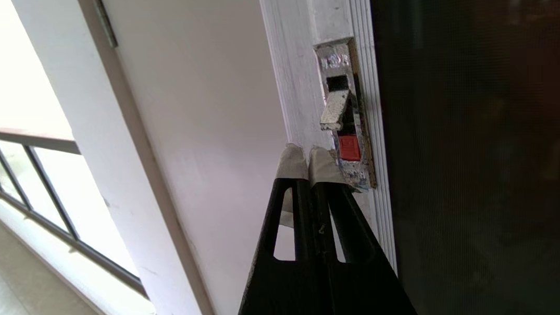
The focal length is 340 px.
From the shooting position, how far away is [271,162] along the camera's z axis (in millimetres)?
552

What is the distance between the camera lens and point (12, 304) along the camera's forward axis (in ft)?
7.752

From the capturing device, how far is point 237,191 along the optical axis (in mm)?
653

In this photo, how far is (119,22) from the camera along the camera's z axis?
66.9 cm

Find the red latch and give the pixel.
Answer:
[349,148]

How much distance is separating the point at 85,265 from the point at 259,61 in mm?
1846

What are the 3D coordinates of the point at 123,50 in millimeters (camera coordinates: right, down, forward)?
(-323, -220, 700)

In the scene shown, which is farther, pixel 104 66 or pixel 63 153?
pixel 63 153

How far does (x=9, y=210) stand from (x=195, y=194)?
127.04 inches

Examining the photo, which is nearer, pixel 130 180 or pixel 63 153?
pixel 130 180

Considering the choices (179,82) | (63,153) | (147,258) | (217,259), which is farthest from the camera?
(63,153)

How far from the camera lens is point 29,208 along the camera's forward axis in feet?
8.667

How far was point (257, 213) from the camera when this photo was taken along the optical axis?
63.9cm

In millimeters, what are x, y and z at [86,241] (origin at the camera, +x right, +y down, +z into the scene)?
(-1091, 475, 1864)

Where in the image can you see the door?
(490, 164)

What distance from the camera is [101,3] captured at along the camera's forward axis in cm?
68.3

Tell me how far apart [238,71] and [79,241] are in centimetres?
190.5

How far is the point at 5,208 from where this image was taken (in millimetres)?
3060

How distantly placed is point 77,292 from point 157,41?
93.56 inches
